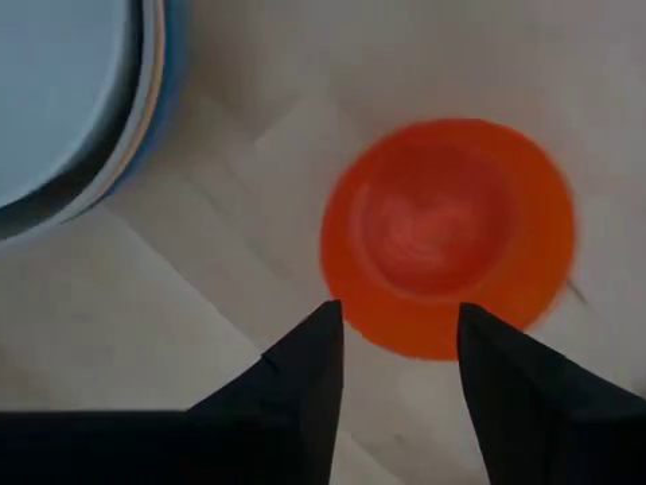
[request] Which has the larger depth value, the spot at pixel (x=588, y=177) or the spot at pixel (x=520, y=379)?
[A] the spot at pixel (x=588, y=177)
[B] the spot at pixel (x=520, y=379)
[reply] A
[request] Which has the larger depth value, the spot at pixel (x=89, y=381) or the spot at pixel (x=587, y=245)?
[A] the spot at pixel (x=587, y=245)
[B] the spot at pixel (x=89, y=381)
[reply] B
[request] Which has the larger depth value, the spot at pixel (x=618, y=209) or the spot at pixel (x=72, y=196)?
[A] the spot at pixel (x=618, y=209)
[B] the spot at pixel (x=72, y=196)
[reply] A
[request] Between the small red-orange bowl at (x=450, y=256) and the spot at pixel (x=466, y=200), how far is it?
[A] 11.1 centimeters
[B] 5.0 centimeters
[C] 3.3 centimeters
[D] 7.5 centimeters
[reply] C
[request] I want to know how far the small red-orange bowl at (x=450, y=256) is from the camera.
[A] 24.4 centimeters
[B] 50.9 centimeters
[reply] A
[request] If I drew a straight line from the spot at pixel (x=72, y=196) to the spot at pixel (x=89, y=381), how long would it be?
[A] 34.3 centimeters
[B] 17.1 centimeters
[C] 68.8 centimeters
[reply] B
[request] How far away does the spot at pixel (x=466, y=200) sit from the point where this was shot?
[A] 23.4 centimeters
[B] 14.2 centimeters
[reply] A
